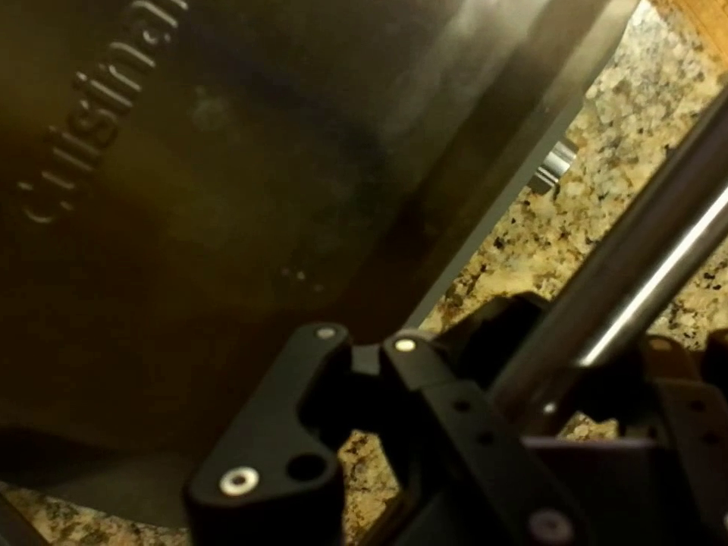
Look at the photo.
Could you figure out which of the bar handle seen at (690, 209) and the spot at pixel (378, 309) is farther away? The spot at pixel (378, 309) is deeper.
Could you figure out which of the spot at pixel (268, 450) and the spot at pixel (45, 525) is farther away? The spot at pixel (45, 525) is deeper.
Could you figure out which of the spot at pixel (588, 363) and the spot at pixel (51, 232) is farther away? The spot at pixel (51, 232) is deeper.
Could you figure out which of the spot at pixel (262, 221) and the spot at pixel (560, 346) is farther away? The spot at pixel (262, 221) is deeper.
